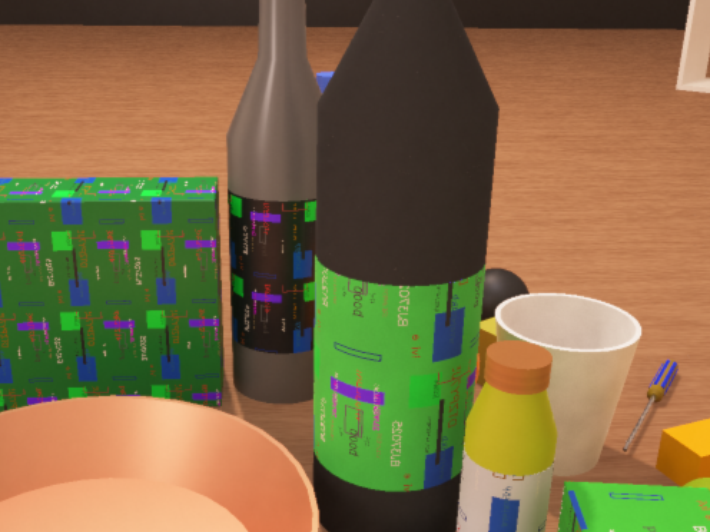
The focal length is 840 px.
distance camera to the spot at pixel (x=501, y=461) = 38.8 cm.
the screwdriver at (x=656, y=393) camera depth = 60.7 cm.
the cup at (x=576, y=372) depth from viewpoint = 48.5 cm.
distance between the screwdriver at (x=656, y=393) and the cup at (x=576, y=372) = 15.4 cm.
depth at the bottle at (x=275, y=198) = 53.9 cm.
